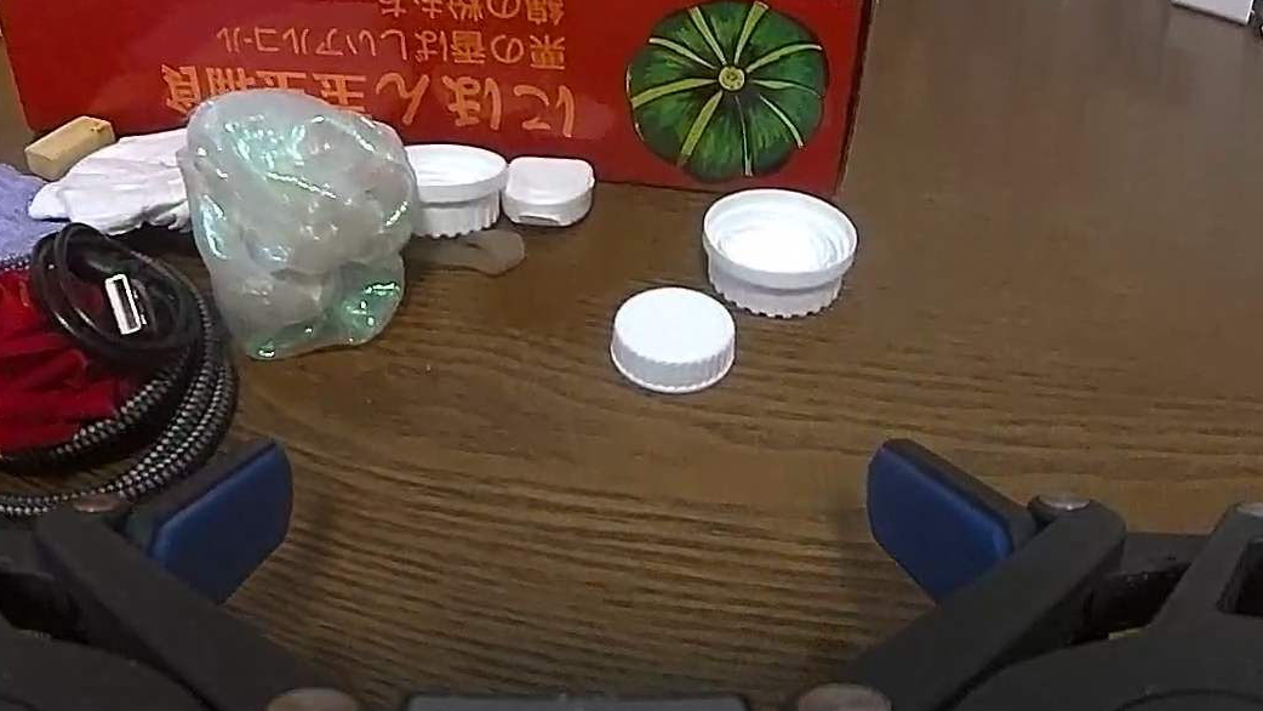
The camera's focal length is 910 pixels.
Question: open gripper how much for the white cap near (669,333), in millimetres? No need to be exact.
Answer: 29 mm

